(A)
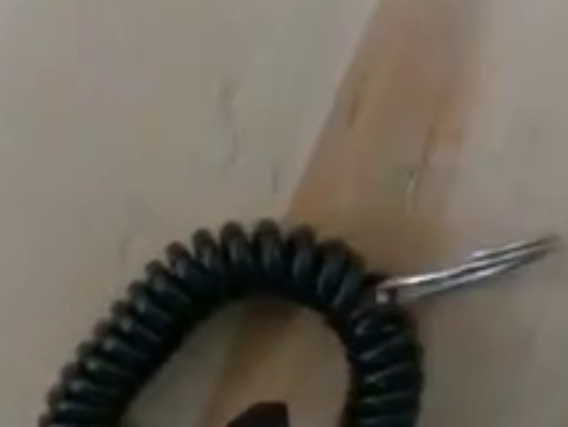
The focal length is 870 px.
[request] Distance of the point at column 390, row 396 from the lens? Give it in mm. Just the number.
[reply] 110
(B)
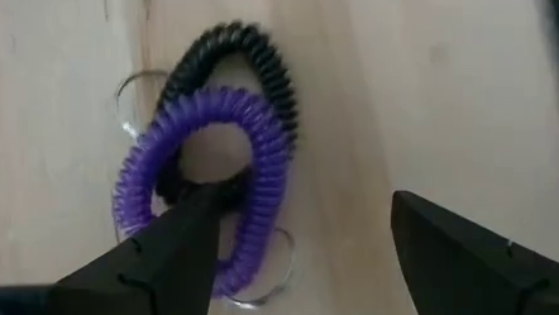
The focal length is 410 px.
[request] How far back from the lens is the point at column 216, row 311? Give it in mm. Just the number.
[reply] 121
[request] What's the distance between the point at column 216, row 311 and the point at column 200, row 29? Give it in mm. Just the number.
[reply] 84
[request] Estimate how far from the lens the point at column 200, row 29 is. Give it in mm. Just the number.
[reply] 123
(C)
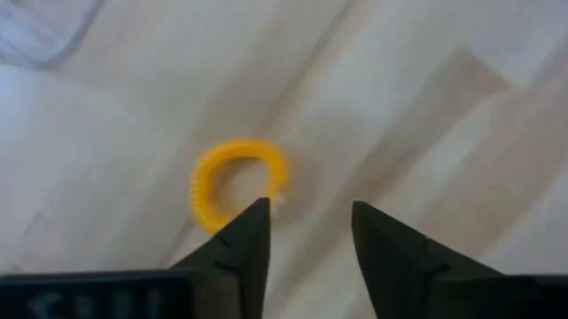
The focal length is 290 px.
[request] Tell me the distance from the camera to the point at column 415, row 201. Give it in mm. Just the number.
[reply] 159
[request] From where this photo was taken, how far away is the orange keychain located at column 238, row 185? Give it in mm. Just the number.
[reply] 162
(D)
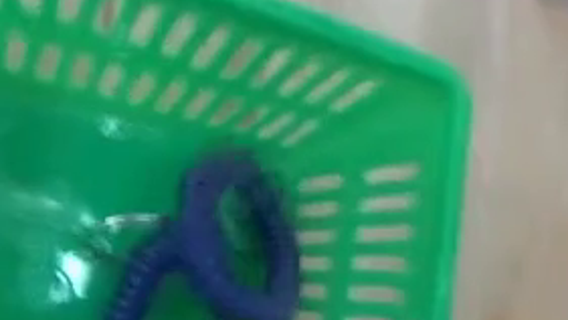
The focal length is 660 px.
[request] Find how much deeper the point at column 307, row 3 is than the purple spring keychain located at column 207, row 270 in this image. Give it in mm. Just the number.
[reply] 43
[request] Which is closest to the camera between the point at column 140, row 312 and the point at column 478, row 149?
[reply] point at column 140, row 312
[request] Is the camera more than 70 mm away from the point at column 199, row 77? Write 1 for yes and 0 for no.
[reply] 1
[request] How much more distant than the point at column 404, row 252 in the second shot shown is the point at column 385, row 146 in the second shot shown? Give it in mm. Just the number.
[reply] 30
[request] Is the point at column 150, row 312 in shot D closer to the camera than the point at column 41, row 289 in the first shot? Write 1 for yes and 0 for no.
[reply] 0
